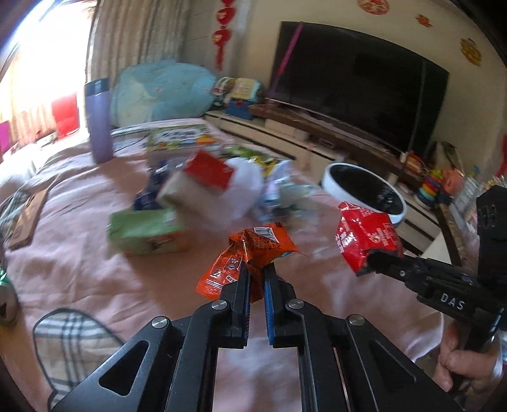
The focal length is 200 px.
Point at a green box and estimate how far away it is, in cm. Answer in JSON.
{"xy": [146, 231], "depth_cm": 16.7}
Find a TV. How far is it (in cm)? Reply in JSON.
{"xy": [355, 82], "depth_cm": 95.1}
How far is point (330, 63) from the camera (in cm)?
96.2
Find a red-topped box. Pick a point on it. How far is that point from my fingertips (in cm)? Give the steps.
Where the fingertips would meet: at (256, 268), depth ≈ 13.1 cm
Red-topped box: at (203, 181), depth ≈ 21.4 cm
Ahead = object depth - fingertip depth = 21.4 - 13.1 = 8.3 cm
Right of the fingertips ≈ -6.1 cm
Down from the fingertips ≈ -7.6 cm
Straight-line distance = sqrt(ahead^2 + right^2 + down^2) = sqrt(8.3^2 + (-6.1)^2 + (-7.6)^2) = 12.8 cm
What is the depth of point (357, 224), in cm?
17.9
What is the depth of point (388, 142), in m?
1.023
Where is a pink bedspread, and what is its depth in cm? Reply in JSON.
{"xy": [95, 260], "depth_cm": 18.1}
